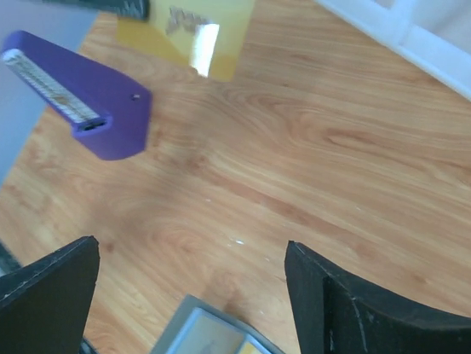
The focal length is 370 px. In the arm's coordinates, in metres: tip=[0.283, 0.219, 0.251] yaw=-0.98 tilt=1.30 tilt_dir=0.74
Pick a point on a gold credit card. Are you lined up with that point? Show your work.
Gold credit card: at (192, 33)
Spot straight below the gripper: (325, 306)
Gap right in the image ≈ -0.016 m
Gap up in the image ≈ 0.145 m
Image right, in the arm's axes = (cos(yaw), sin(yaw)) = (cos(-0.98), sin(-0.98)) = (0.557, -0.830)
Image up, in the arm's axes = (-sin(yaw), cos(yaw)) = (0.830, 0.557)
Move = gap right × image right + gap up × image up = -0.016 × (0.557, -0.830) + 0.145 × (0.830, 0.557) = (0.111, 0.094) m
Goal = tip + move = (0.283, 0.219) + (0.111, 0.094) = (0.394, 0.313) m
Distance to move = √(0.111² + 0.094²) = 0.145 m
Lined up (within 0.02 m)? 0.145 ≥ 0.02, so no
